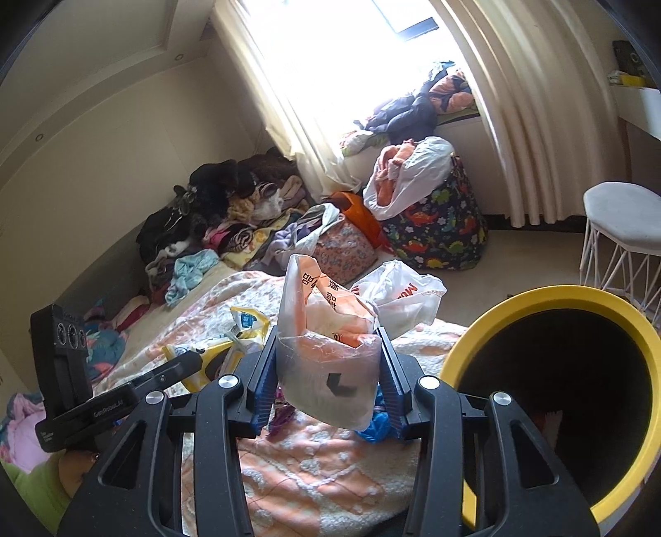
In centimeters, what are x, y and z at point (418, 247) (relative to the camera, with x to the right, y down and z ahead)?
(42.2, -11.0, 114.2)

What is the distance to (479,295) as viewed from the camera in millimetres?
925

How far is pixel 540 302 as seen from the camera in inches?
8.32

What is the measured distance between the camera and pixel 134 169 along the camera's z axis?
5.818ft

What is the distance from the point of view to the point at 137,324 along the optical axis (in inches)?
51.27

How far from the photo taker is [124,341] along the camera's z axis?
107.7 cm

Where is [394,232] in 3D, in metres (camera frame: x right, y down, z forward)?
(0.317, -0.185, 1.191)

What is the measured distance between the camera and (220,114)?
2181 millimetres

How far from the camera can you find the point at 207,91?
2.039m

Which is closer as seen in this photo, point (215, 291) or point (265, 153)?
point (215, 291)

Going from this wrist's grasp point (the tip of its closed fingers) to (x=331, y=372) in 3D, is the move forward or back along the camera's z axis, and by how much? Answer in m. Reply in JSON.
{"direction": "back", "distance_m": 0.037}

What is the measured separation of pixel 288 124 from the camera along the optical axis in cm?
161.4

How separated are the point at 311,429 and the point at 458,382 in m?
0.167

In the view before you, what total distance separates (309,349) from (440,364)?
22.9cm

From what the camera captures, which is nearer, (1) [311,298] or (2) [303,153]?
(1) [311,298]

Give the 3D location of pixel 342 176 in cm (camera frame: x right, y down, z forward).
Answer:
(9.5, -66.4, 169.8)

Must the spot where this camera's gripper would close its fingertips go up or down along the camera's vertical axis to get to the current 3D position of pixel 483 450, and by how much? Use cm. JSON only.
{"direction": "down", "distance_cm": 1.7}

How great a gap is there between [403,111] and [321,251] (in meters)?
0.941

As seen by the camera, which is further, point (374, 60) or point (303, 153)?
point (303, 153)

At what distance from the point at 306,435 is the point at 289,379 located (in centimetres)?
19.9

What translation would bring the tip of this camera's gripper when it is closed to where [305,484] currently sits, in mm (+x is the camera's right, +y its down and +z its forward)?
(-24, 176, 56)

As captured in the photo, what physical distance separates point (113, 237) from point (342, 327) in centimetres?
260.6

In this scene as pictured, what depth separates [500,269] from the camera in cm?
96.2

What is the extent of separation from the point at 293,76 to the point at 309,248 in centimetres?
121.7

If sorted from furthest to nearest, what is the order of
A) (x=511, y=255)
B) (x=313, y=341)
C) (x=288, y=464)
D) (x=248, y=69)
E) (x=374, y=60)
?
(x=248, y=69) > (x=374, y=60) > (x=511, y=255) > (x=288, y=464) > (x=313, y=341)

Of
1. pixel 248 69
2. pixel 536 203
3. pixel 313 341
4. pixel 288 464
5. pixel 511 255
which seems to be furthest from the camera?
pixel 248 69

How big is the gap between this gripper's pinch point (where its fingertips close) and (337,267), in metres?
1.335
